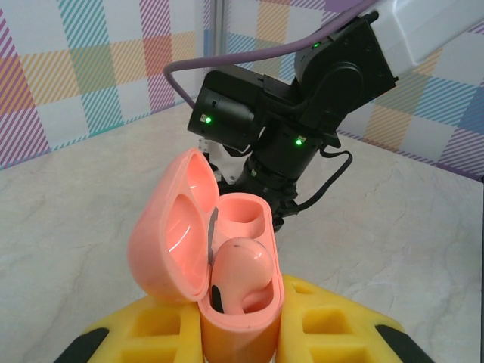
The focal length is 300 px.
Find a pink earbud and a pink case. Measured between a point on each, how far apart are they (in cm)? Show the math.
Pink earbud: pixel (243, 270), depth ≈ 6.7 cm
Pink case: pixel (182, 237), depth ≈ 7.4 cm
Offset in the image plane ≈ 1.6 cm
Depth offset = 7.4 - 6.7 = 0.7 cm
Total distance = sqrt(offset in the image plane^2 + depth offset^2) = sqrt(1.6^2 + 0.7^2) = 1.7 cm
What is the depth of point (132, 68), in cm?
68.1
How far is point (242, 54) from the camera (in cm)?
23.6
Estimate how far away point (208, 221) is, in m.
0.088
